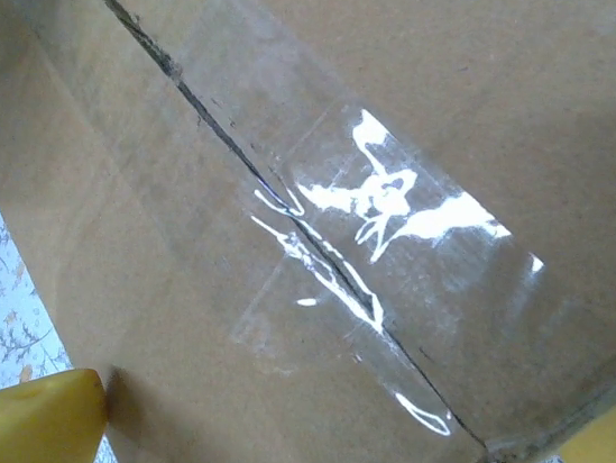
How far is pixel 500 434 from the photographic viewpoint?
6.1cm

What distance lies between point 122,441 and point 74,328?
0.098 ft

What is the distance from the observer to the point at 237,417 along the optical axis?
0.267 ft

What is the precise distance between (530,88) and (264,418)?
6.9 centimetres

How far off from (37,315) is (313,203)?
1.439 feet

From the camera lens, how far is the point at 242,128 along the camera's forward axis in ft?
0.287

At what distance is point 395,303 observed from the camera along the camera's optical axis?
2.73 inches

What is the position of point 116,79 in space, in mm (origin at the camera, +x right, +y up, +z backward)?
(-48, 38, -109)

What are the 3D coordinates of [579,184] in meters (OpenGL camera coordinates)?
(0.038, 0.006, -0.059)

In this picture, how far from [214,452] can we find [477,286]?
0.188 ft

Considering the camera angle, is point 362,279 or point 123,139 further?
point 123,139

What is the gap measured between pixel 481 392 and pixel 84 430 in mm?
75

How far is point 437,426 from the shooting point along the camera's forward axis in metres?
0.065

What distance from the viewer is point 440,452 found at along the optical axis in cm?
6.4

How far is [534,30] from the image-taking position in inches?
2.48

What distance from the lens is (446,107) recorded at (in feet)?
0.224

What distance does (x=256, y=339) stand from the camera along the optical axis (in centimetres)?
8.1

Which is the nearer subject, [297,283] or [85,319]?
[297,283]

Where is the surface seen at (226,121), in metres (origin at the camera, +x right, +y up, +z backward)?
(-0.017, 0.022, -0.090)

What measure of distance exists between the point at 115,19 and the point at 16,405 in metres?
0.091
